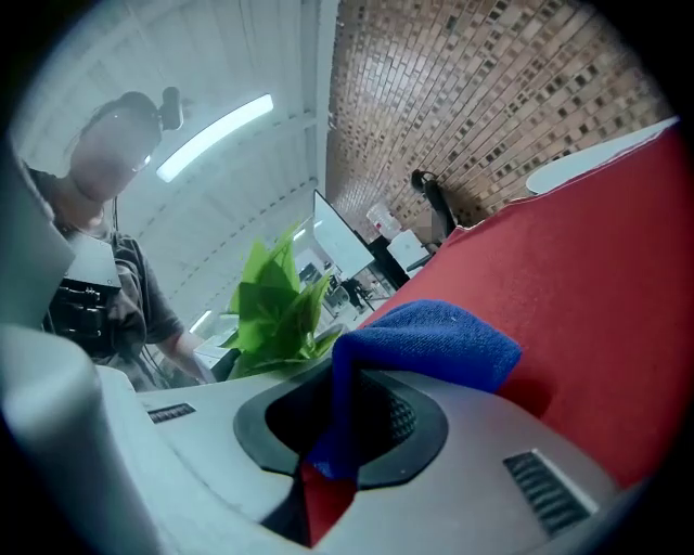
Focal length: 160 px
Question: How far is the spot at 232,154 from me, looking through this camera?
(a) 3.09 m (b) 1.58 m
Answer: b

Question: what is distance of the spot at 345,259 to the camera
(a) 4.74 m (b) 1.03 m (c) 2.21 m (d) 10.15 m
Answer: c

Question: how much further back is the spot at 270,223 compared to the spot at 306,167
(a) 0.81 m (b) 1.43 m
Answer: a

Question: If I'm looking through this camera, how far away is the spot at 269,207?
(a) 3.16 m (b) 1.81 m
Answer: a

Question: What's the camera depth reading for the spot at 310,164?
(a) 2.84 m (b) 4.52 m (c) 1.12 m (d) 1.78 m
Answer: a

